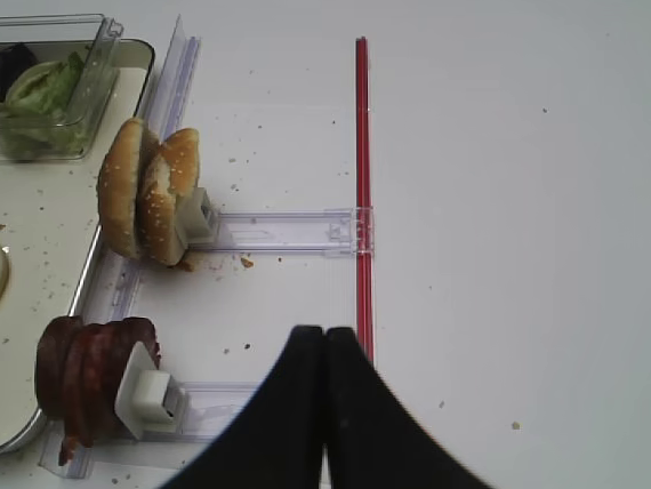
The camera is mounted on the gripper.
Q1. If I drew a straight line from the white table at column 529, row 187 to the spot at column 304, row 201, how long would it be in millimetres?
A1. roughly 162 mm

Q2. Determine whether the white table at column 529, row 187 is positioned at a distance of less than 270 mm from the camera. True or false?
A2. false

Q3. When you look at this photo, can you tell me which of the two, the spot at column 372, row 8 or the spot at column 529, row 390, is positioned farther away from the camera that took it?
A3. the spot at column 372, row 8

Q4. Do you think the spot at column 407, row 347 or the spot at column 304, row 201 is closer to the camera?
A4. the spot at column 407, row 347

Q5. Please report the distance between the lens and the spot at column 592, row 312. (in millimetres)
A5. roughly 348 mm

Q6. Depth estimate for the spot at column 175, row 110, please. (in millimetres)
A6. roughly 459 mm

